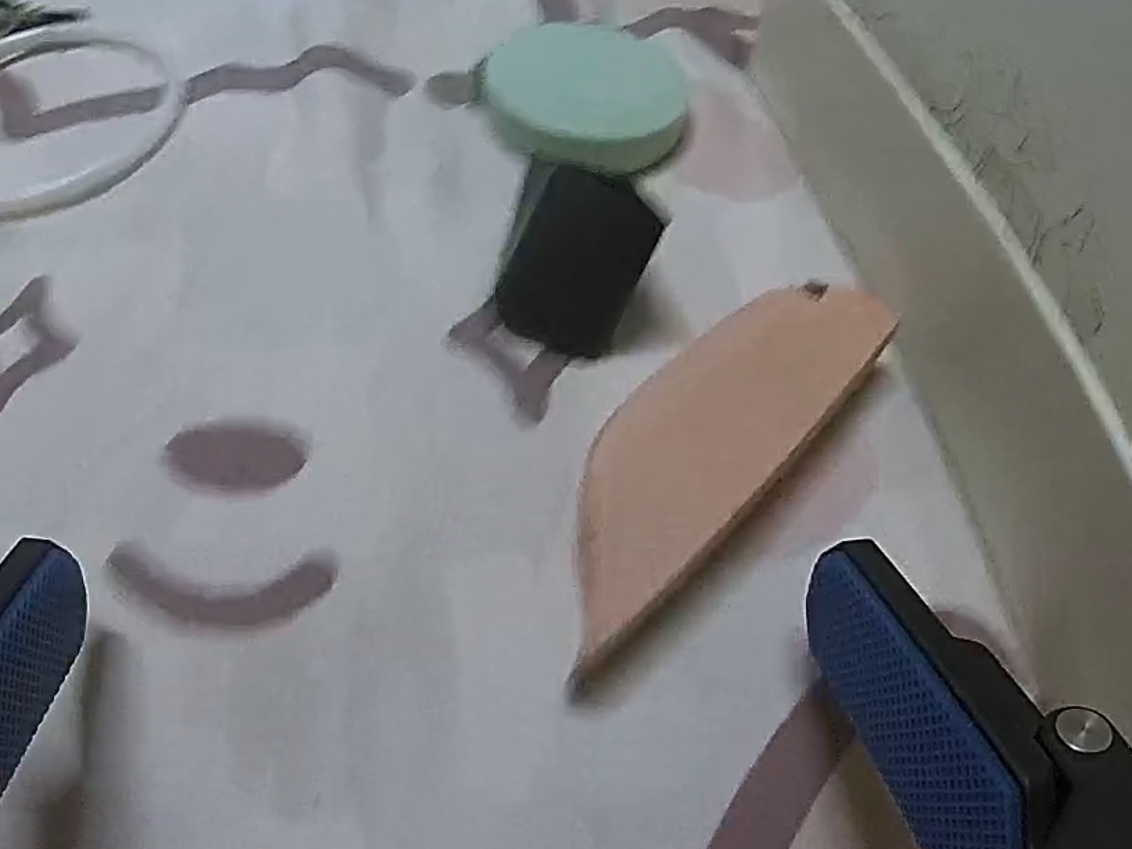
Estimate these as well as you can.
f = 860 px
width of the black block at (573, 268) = 1 inch.
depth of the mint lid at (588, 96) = 8 inches.
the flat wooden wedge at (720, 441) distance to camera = 5 inches.
